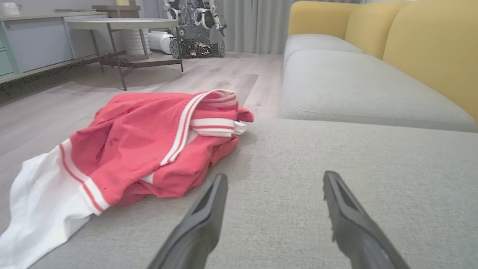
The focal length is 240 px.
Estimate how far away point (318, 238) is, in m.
0.241
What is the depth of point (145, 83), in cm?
198.1
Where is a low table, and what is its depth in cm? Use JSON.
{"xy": [119, 23], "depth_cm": 163.1}
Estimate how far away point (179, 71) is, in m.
2.375
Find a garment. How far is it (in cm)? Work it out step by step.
Pixel: (144, 148)
Edges: (10, 212), (238, 102)
Apparent size = sqrt((238 - 10)**2 + (212 - 102)**2) = 253 px
Real size ~ 28.8 cm
Depth = focal length * real size / apparent size = 240 * 28.8 / 253 = 27.3 cm
